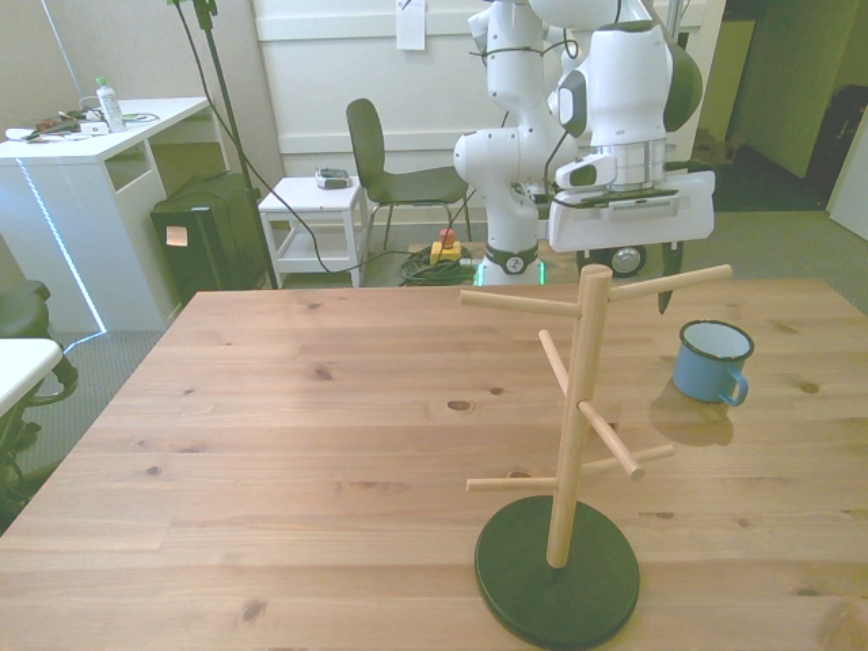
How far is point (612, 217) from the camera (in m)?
0.662
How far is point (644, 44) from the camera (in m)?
0.574
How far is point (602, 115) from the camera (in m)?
0.615
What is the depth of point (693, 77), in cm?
66.3
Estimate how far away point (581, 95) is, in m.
0.649
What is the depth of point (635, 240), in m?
0.668
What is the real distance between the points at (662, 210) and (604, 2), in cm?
32.9
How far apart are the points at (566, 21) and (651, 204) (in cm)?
33.6
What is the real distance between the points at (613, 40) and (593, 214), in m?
0.193
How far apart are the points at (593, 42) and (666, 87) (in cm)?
9.8
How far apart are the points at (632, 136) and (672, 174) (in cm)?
8.4
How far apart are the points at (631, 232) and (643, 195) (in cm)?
4.8
